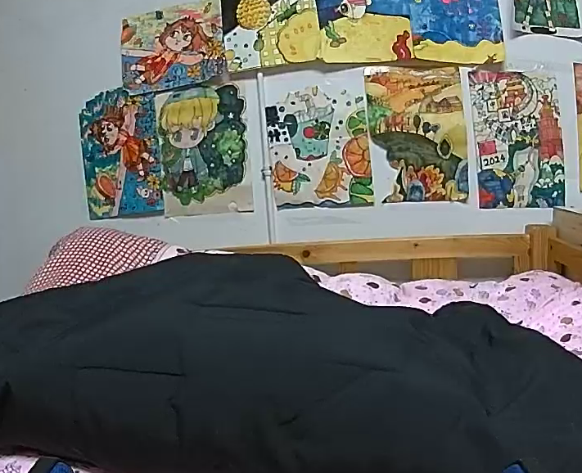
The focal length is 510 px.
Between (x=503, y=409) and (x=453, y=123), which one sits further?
(x=453, y=123)

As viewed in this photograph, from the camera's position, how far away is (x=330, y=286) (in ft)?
2.632

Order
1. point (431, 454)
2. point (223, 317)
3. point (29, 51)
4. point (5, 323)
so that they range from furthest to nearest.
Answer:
point (29, 51)
point (5, 323)
point (223, 317)
point (431, 454)

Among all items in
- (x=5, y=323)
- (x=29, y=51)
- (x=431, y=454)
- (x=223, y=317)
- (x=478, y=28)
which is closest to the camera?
(x=431, y=454)

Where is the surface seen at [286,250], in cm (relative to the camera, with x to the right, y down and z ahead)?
(-1.2, 3.7, 129.9)

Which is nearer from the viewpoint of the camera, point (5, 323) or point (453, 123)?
point (5, 323)

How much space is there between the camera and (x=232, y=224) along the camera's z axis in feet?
4.508

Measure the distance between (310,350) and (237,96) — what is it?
3.776 feet

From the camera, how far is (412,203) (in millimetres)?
1303

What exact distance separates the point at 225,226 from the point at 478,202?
68.2cm

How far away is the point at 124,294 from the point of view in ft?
1.211

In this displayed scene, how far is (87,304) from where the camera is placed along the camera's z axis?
13.95 inches

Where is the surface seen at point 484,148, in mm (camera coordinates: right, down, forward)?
(505, -244, 1258)

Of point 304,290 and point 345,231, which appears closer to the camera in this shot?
point 304,290

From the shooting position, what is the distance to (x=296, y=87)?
1.304 m

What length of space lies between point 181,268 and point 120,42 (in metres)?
1.180

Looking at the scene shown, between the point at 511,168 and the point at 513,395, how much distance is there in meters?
1.123

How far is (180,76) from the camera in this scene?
4.395 feet

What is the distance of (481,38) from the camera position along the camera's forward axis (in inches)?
47.92

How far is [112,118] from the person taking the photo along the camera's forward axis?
1.384 meters

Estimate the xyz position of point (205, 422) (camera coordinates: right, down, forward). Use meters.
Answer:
(-0.045, 0.096, 0.249)

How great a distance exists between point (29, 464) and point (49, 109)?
1.386 meters

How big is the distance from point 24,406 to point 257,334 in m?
0.150
